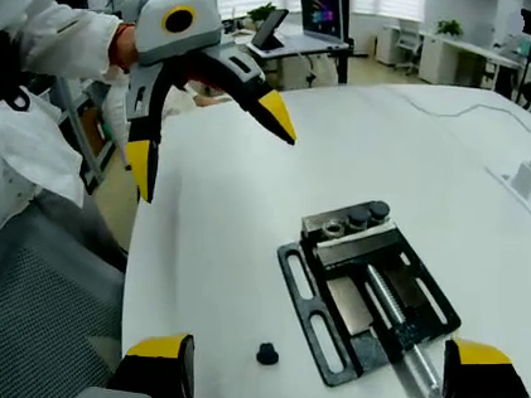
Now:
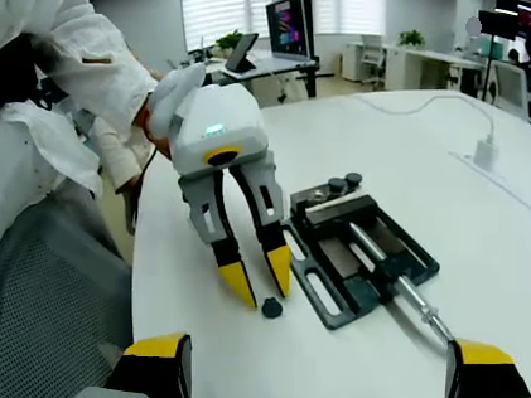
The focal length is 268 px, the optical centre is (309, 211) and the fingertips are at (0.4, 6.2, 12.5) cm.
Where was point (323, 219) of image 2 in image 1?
[336, 260]
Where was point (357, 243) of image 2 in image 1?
[373, 289]
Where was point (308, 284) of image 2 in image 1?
[311, 330]
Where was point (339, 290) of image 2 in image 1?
[345, 344]
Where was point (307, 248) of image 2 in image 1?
[315, 285]
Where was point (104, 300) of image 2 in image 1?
[97, 310]
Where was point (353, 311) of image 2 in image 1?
[357, 372]
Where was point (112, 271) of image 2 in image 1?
[105, 280]
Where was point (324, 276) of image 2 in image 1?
[330, 323]
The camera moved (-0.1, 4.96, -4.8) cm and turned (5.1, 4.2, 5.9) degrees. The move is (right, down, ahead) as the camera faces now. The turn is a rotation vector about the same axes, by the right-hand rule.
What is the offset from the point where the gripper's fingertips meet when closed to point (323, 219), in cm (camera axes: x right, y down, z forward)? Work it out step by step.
Match in image 1: (336, 260)
Lens distortion: small
With the camera's turn undone = (336, 260) rotated by (-5.1, -4.2, -5.9) degrees = (323, 283)
Disparity in y = 283 − 219 = 64 px
Pixels from centre = 283 − 211 = 72 px
Depth = (focal length × move down − pixels from centre × move ahead) / disparity = (268 × 4.96 − 72 × (-4.8)) / 64 = (1329.28 − (-345.6)) / 64 = 1674.88 / 64 = 26.2 cm
Right of the camera = (x − centre x) × depth / focal length = (323 − 309) × 26.2 / 268 = 1.4 cm
Down from the camera = (y − centre y) × depth / focal length = (219 − 211) × 26.2 / 268 = 0.8 cm
From the fingertips = (right, down, depth) − fingertips = (1.4, 0.8, 26.2) − (0.4, 6.2, 12.5) = (1.0, -5.4, 13.7) cm
Between the fingers? no
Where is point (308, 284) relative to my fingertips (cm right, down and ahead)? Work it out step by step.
Match in image 1: (311, 330)
Lens distortion: too large to triangulate
Estimated depth ≈ 24.8 cm
Right of the camera ≈ -0.2 cm
Down from the camera ≈ 6.9 cm
From the fingertips = (right, down, depth) − fingertips = (-0.2, 6.9, 24.8) − (0.4, 6.2, 12.5) = (-0.6, 0.7, 12.3) cm
Between the fingers? no
